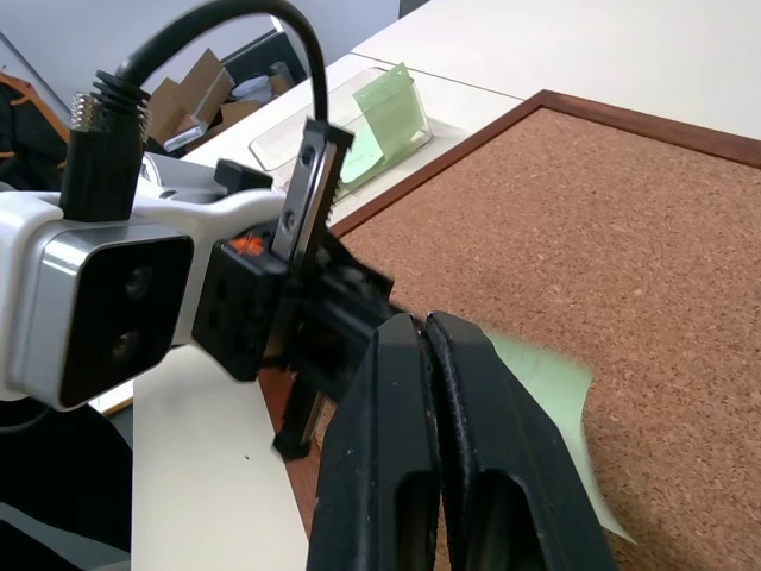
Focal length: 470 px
Question: Planning a pinch grasp on the green note located at (389, 106): how wide is it, in centimeters?
Answer: Roughly 4.9 cm

Question: Along the viewing direction, how far away is the green note located at (389, 106), in centimeters?
Answer: Roughly 38.9 cm

